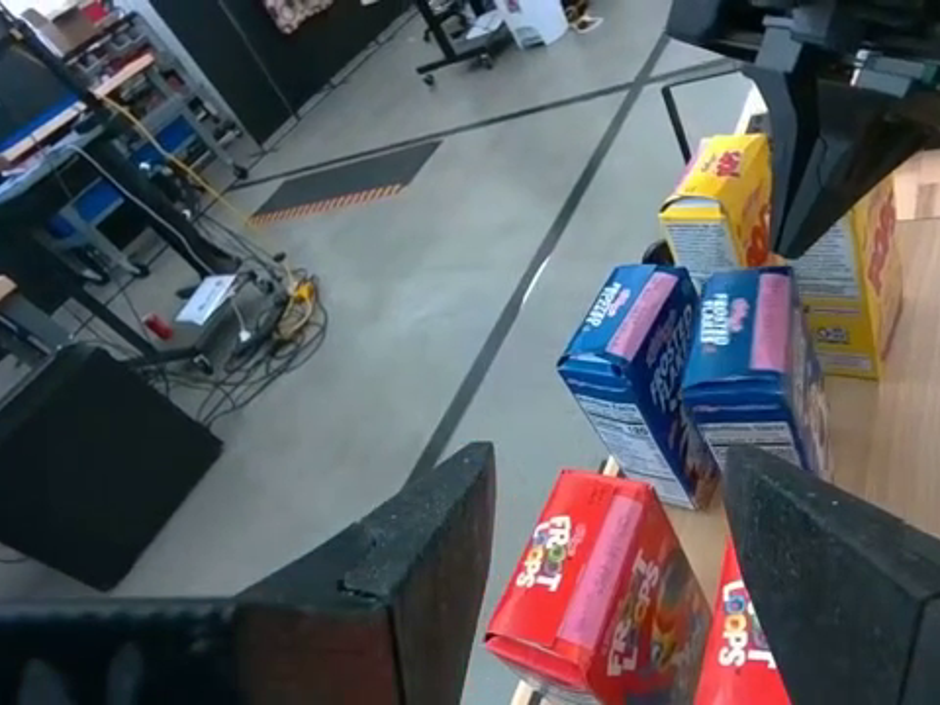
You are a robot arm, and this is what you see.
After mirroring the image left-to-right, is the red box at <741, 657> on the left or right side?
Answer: left
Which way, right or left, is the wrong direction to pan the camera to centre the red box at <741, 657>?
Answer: left
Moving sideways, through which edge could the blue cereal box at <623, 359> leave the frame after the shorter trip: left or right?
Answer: right
